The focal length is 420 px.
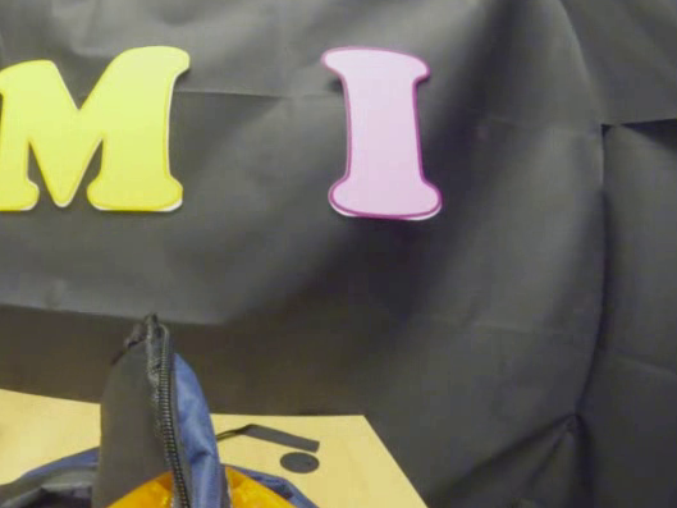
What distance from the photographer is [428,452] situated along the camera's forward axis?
686mm

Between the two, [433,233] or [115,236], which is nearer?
[115,236]

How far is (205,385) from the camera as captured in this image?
610 mm

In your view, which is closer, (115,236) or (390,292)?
(115,236)

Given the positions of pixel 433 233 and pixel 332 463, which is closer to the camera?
pixel 332 463

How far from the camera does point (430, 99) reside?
61.5cm

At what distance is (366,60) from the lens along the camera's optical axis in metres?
0.60

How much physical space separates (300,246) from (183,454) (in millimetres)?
500

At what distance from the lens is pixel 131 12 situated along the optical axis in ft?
1.85

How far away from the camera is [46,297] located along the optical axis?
0.54 meters

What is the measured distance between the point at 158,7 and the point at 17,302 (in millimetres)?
633

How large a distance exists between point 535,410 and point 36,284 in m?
0.93

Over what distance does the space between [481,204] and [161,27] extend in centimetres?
60.0

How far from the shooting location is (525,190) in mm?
654

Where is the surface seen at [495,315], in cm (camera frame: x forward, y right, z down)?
(67.1, 27.1, 10.1)

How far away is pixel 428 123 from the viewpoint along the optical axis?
0.62 metres

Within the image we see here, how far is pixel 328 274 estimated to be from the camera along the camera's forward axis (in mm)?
621

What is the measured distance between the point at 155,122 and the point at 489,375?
0.71 m

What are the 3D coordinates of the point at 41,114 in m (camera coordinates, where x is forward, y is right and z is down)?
(0.538, -0.453, -0.292)

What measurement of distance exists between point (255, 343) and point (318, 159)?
12.79 inches

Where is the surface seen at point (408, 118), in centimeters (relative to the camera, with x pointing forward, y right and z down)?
(60.5, 11.9, -23.0)
